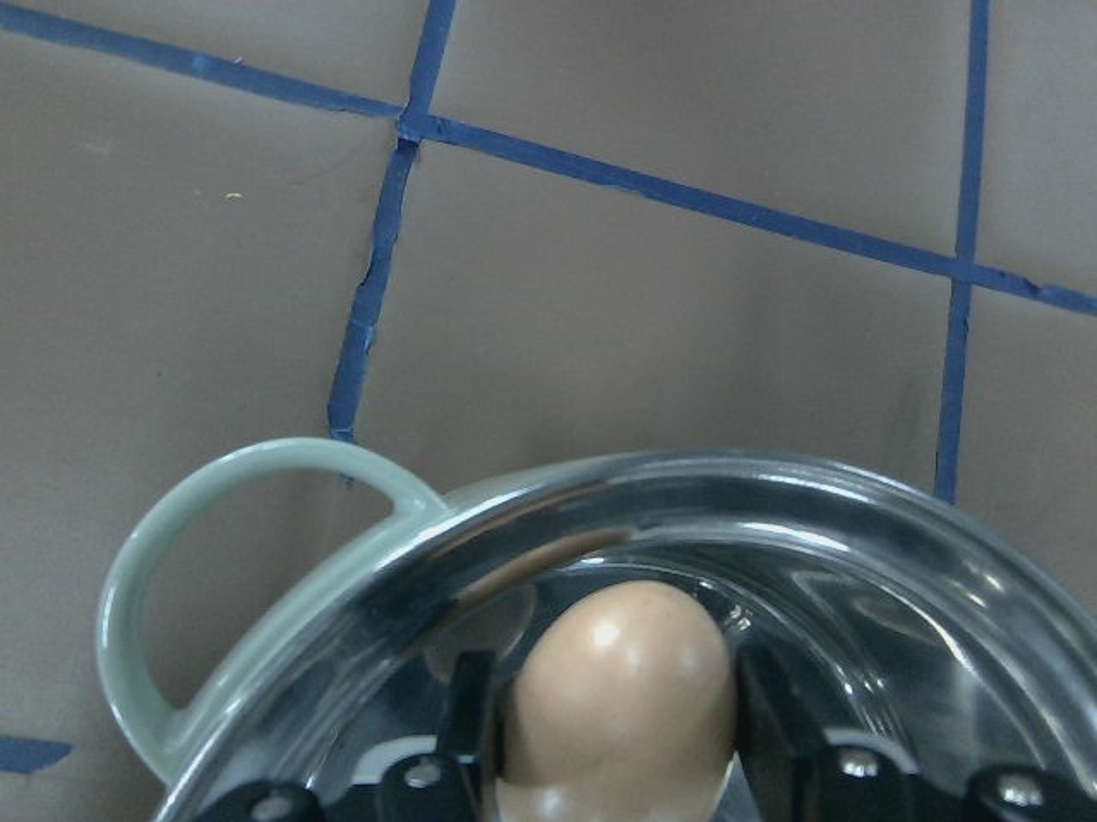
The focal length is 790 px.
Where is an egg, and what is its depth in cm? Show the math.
Position in the image: (619, 714)
Endpoints: (509, 701), (734, 701)
Apparent size = 734 - 509 = 225 px
Real size ≈ 4.3 cm
Distance = focal length × real size / apparent size = 790 × 4.3 / 225 = 15.1 cm
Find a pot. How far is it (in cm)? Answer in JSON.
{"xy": [947, 649], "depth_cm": 20.2}
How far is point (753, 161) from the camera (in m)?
0.332
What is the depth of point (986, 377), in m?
0.338
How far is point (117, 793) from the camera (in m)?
0.245
